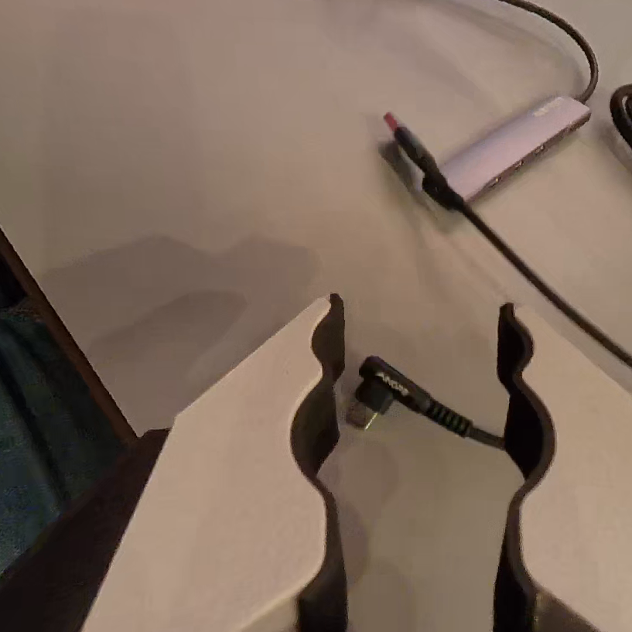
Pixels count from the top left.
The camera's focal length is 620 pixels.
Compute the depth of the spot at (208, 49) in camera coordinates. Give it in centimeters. Approximately 28.2 cm.
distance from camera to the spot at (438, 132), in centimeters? It's roughly 28.2 cm from the lens.
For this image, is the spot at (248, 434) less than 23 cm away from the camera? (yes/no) yes
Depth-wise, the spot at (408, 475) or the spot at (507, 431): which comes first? Pretty sure it's the spot at (507, 431).
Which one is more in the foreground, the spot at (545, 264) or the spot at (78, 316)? The spot at (78, 316) is closer.
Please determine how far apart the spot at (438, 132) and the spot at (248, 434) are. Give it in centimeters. That's roughly 22.2 cm.
